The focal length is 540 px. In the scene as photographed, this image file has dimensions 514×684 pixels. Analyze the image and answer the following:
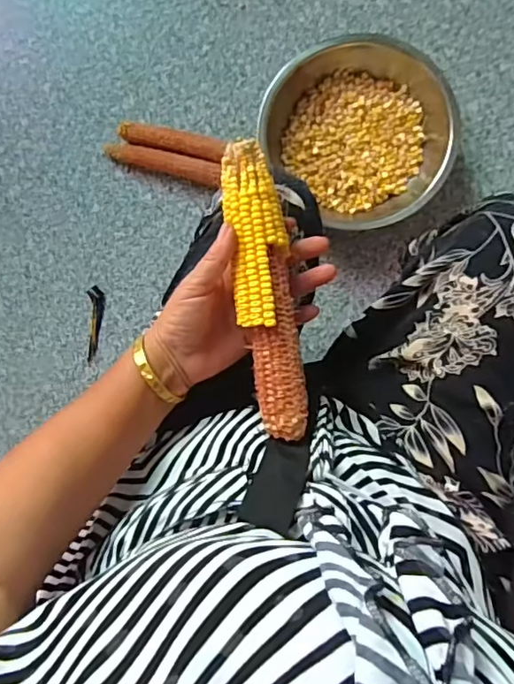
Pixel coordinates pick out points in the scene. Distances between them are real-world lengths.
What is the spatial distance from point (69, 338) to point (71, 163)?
11.43 inches

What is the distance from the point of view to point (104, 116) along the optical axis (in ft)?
2.84

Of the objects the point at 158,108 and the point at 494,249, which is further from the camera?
the point at 158,108

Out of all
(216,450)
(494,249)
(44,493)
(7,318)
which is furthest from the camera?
(7,318)

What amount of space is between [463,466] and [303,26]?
2.476ft

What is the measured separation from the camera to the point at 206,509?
0.34 meters

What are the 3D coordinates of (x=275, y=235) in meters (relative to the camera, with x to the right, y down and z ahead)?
(0.011, -0.076, 0.392)

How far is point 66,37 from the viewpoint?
0.87 m

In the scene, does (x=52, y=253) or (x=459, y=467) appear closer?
(x=459, y=467)

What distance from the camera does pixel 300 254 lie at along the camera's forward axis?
422 millimetres

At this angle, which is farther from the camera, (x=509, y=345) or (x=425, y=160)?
(x=425, y=160)

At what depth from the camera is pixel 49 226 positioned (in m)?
0.86

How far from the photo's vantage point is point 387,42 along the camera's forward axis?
82.5 cm

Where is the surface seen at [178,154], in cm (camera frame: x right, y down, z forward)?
(-12.9, -29.9, 85.4)

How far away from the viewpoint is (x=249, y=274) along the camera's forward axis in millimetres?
388

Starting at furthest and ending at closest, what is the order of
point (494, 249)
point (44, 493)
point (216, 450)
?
point (494, 249), point (216, 450), point (44, 493)

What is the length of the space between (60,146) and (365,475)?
74.8cm

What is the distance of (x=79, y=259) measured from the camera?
857 millimetres

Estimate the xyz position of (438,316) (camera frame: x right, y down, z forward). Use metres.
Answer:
(0.142, -0.020, 0.457)

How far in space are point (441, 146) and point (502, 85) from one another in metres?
0.15

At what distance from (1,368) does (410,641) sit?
80.6cm

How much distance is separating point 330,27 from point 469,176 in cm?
32.1

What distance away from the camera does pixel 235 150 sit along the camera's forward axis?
392 millimetres
